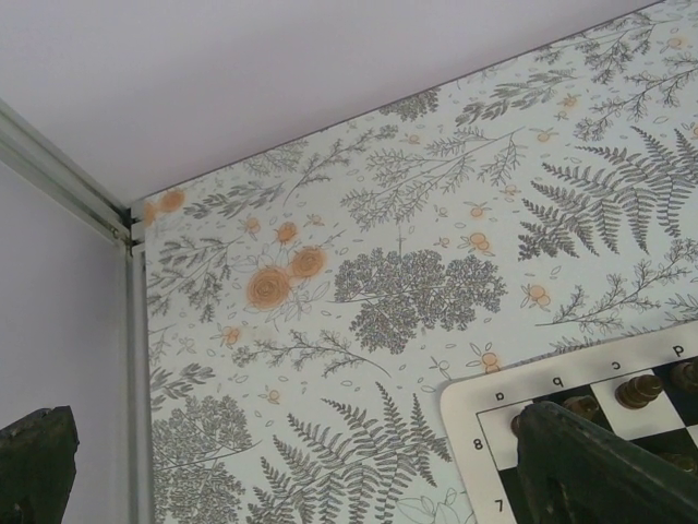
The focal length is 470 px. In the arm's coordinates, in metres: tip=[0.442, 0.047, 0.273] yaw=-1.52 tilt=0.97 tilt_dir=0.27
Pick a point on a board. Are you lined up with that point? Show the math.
Board: at (686, 423)
Spot straight below the gripper: (415, 491)
Gap right in the image ~ 0.163 m
Gap up in the image ~ 0.034 m
Image right, in the arm's axes = (cos(yaw), sin(yaw)) = (cos(-1.52), sin(-1.52)) = (0.051, -0.999)
Image up, in the arm's axes = (-sin(yaw), cos(yaw)) = (0.999, 0.051)
Move = gap right * image right + gap up * image up = 0.163 * (0.051, -0.999) + 0.034 * (0.999, 0.051) = (0.042, -0.161) m
Goal = tip + move = (0.442, 0.047) + (0.042, -0.161) = (0.484, -0.114) m
Distance to move = sqrt(0.042**2 + (-0.161)**2) = 0.166 m
Lined up (within 0.02 m)? 0.166 >= 0.02, so no
